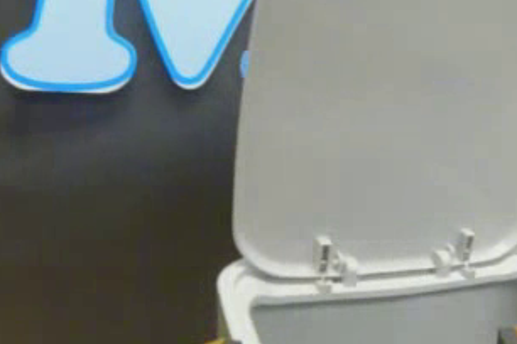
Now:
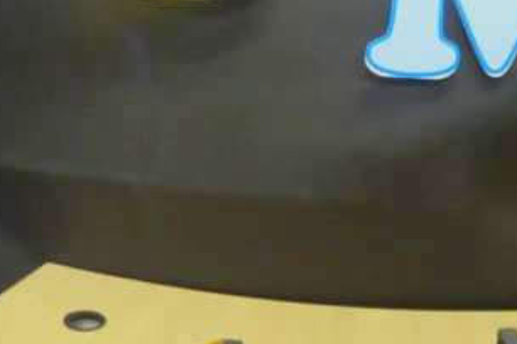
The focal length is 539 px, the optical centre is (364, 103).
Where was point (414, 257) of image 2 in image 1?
[108, 332]
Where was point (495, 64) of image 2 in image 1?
[189, 71]
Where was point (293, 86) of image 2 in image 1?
out of view
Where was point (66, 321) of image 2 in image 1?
out of view
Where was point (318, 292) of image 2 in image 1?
out of view
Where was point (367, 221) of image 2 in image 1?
[35, 288]
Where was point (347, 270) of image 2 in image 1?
out of view
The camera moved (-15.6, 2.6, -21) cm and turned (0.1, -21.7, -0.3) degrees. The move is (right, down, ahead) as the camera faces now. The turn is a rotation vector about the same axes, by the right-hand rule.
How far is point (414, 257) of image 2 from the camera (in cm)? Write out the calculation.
In image 1: (108, 332)
Lens distortion: too large to triangulate
Depth ≈ 77.7 cm
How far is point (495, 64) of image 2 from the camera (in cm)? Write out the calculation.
In image 1: (189, 71)
Lens distortion: too large to triangulate
Depth ≈ 74.3 cm
